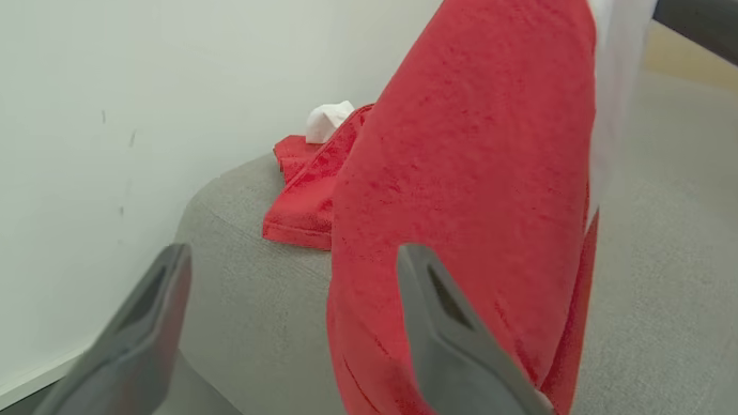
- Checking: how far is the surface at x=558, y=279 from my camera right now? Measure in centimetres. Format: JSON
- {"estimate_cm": 22.2}
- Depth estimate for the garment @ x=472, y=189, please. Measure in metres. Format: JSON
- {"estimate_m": 0.230}
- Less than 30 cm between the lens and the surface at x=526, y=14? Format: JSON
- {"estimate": true}
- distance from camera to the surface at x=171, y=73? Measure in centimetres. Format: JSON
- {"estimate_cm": 64.9}
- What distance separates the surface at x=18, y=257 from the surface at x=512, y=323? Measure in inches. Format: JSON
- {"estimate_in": 22.7}
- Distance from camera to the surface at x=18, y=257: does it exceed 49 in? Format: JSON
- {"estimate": false}
